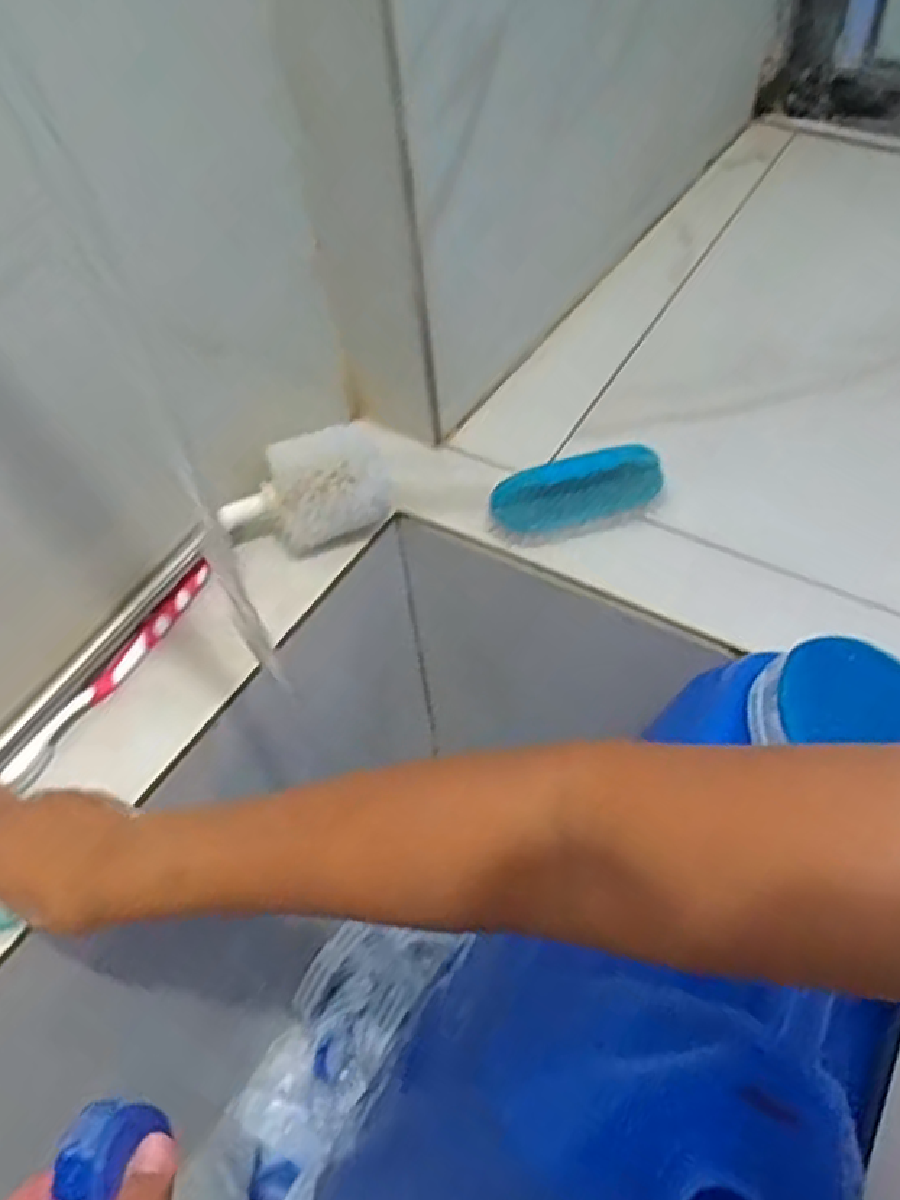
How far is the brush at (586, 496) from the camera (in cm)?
64.2
